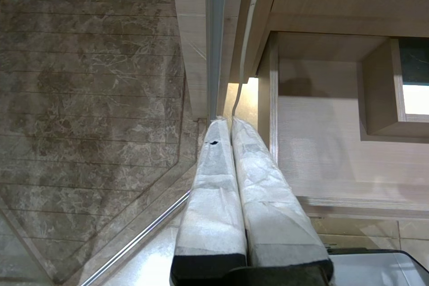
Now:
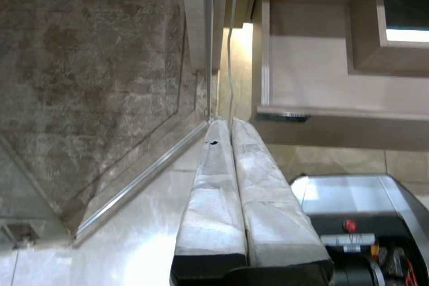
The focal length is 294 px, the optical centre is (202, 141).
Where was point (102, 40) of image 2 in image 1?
[99, 83]
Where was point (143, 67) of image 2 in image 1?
[141, 113]
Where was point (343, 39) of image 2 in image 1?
[355, 100]
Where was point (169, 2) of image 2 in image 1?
[169, 41]
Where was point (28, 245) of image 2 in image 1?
out of view
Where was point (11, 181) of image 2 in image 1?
[3, 240]
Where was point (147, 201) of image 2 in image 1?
[146, 260]
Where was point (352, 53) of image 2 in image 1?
[365, 116]
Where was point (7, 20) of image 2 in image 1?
[0, 61]
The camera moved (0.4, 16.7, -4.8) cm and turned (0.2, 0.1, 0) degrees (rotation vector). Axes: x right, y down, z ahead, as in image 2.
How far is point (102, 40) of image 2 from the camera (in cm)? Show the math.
Match in image 1: (99, 83)
Lens distortion: small
With the camera's turn undone = (99, 83) rotated by (-0.2, -0.1, 0) degrees = (98, 84)
Disparity in y = 84 - 40 = 44 px
Pixels from centre = 84 - 141 = -57 px
Depth = (focal length * move down - pixels from centre * move ahead) / disparity = (294 * 16.7 - (-57) * (-4.8)) / 44 = (4909.8 - 273.6) / 44 = 4636.2 / 44 = 105.4 cm
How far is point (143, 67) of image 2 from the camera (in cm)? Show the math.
Match in image 1: (141, 113)
Lens distortion: small
With the camera's turn undone = (141, 113) rotated by (-0.2, -0.1, 0) degrees = (140, 114)
Disparity in y = 114 - 67 = 47 px
Pixels from centre = 114 - 141 = -27 px
Depth = (focal length * move down - pixels from centre * move ahead) / disparity = (294 * 16.7 - (-27) * (-4.8)) / 47 = (4909.8 - 129.6) / 47 = 4780.2 / 47 = 101.7 cm
